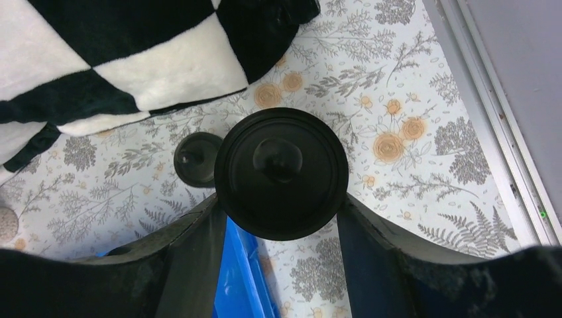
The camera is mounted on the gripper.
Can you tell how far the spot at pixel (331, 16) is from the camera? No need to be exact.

40 centimeters

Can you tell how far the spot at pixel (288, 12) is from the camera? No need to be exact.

37 centimeters

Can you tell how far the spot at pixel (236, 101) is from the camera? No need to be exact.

42 centimeters

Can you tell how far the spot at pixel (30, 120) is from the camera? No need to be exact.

35 centimeters

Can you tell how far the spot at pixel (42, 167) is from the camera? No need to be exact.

45 centimeters

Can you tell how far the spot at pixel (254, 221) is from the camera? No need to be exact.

13 centimeters

